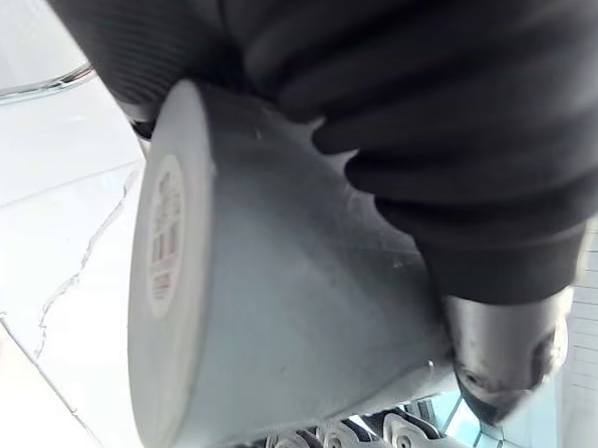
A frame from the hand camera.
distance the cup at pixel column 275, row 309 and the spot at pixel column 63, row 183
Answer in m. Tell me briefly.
Just about 0.602 m.

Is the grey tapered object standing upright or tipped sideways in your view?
It appears tipped sideways, with its flat round end facing left.

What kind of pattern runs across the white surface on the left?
Thin grey marble-like veins

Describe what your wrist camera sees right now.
A smooth grey tapered object, like a cup lying sideways, fills the middle of the view, with black ribbed gripper parts pressed close above it. Behind it is a white surface with thin grey veins. Some metallic loops and pale blue areas show along the bottom edge.

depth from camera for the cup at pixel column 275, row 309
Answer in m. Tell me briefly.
The cup at pixel column 275, row 309 sits about 0.065 m away.

